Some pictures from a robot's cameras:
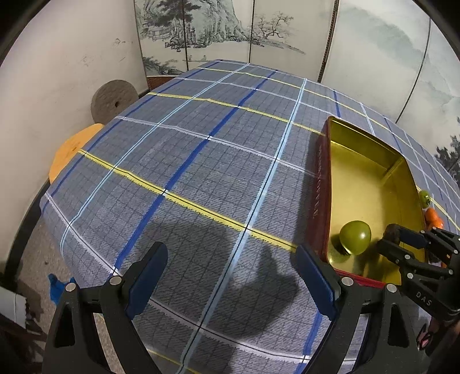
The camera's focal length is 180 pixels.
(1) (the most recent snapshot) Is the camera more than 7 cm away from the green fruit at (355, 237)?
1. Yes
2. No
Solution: 1
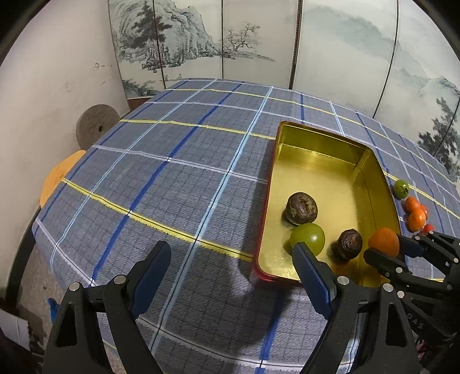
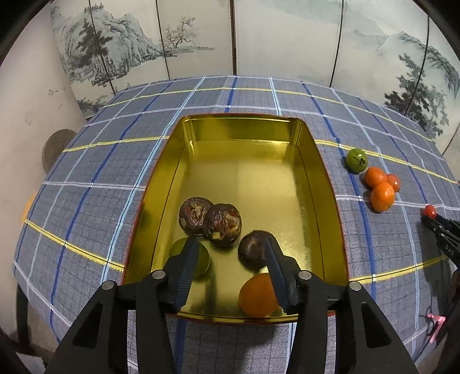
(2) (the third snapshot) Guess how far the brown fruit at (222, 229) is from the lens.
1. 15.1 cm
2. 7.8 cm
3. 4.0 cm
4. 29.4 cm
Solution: 1
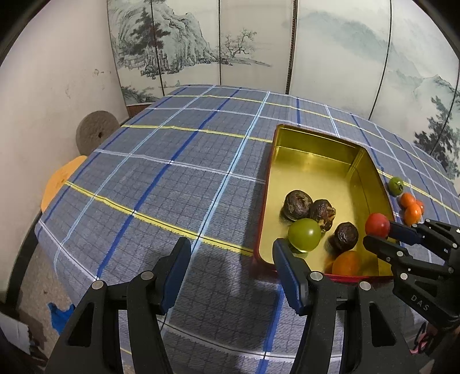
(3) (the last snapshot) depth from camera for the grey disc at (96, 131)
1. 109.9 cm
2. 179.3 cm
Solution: 1
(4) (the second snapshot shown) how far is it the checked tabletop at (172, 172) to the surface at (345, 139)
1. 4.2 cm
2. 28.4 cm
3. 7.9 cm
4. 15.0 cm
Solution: 2
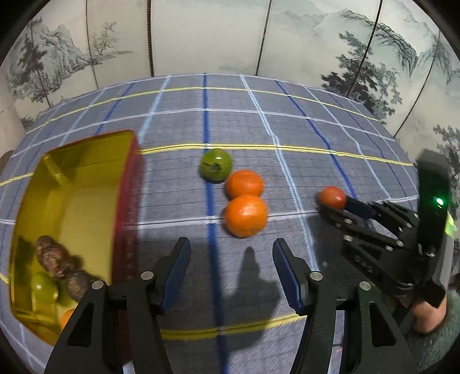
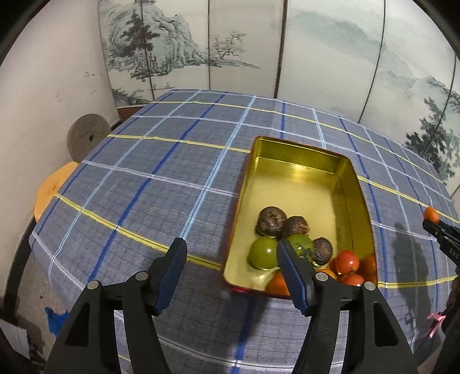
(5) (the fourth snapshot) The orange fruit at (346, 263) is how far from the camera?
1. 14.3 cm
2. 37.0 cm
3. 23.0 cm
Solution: 1
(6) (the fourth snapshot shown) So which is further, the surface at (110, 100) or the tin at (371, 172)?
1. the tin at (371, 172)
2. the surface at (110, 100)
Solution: 2
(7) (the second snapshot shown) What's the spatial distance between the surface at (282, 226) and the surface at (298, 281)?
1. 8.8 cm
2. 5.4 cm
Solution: 1
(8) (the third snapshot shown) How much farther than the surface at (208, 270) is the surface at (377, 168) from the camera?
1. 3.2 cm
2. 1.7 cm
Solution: 1
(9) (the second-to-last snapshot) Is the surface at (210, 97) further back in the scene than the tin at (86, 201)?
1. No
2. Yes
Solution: 2
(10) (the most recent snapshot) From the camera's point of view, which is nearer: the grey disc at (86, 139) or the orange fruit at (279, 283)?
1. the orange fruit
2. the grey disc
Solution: 1
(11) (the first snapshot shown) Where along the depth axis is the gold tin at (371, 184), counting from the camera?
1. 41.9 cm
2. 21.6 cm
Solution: 2
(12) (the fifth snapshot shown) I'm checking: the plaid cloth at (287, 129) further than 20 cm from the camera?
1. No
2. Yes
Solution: 2
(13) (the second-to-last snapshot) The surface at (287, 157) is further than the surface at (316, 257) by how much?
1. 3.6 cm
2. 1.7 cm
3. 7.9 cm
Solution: 3
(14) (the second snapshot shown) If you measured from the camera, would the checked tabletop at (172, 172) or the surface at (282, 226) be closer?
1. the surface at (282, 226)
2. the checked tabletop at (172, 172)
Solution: 1
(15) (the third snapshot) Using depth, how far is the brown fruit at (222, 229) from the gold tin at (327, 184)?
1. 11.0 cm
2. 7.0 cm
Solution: 1
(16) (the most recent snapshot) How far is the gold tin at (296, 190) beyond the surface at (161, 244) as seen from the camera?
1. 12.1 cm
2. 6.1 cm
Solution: 2
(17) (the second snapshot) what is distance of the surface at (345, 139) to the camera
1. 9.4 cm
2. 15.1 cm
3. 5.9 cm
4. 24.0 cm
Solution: 4
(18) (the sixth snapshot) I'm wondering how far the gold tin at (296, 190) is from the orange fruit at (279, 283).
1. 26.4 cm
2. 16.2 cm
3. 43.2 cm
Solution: 2
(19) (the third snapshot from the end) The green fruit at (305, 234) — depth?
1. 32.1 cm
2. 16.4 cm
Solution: 2
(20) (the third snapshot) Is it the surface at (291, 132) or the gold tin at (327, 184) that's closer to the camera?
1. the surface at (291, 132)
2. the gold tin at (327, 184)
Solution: 2
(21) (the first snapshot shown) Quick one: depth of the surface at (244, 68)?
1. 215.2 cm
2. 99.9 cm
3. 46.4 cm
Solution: 3
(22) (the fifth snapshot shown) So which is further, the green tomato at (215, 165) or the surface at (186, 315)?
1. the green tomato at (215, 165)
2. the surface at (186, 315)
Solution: 1
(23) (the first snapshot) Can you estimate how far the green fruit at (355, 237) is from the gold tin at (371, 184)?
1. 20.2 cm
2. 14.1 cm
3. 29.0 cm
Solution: 2
